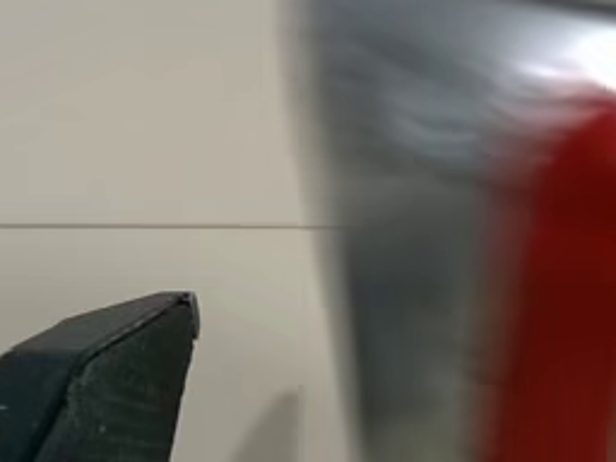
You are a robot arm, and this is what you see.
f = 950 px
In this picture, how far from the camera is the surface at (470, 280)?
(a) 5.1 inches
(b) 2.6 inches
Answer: b
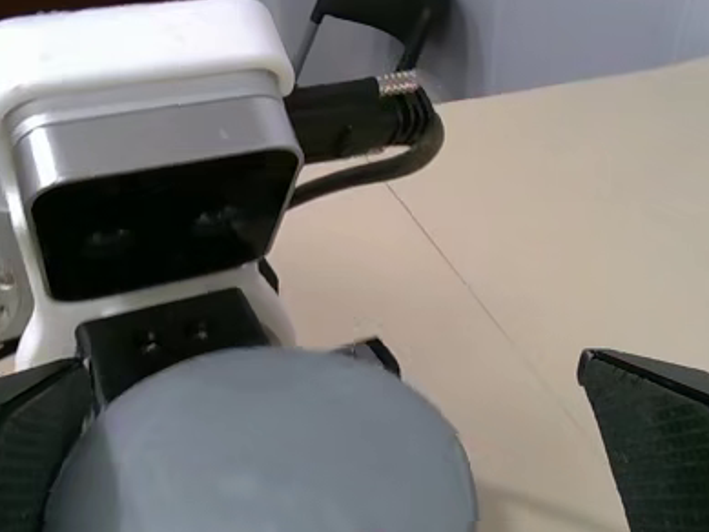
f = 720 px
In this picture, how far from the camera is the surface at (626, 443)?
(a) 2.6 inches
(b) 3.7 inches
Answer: b
